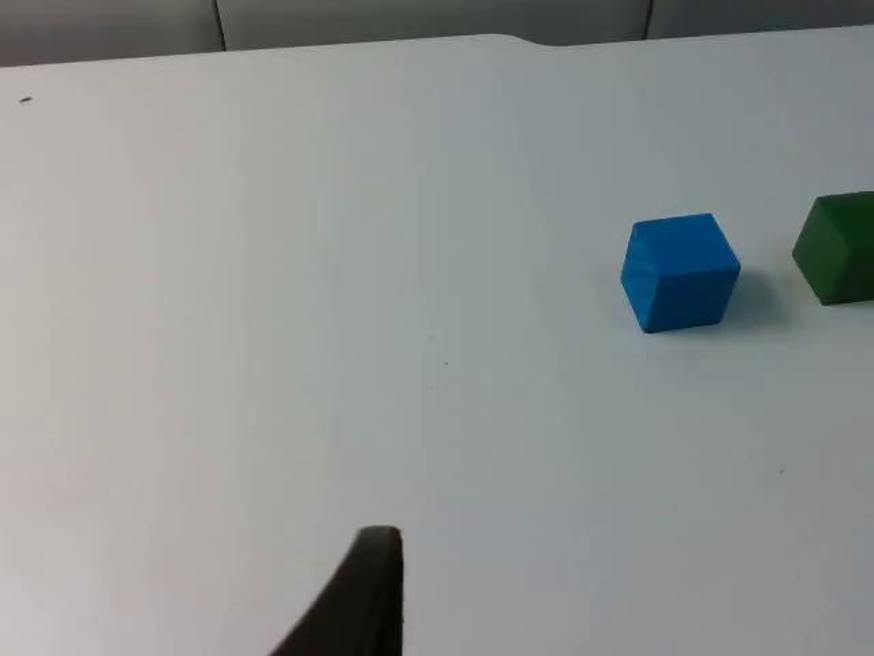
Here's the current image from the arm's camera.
Question: Determine whether the blue cube @ (679, 272) is wider than 0.04 m.
Answer: Yes.

Question: How far is the green cube @ (841, 246) away from the blue cube @ (679, 272)? Roughly is fine.
Answer: A straight line from the green cube @ (841, 246) to the blue cube @ (679, 272) would be 0.11 m long.

Question: Estimate how far from the lens the blue cube @ (679, 272) is. Roughly is fine.
Answer: The range from the camera to the blue cube @ (679, 272) is 0.49 m.

Question: how far away is the green cube @ (841, 246) from the camera in this shot
Roughly is fine.
Answer: Looking through the camera, the green cube @ (841, 246) is about 0.51 m away.

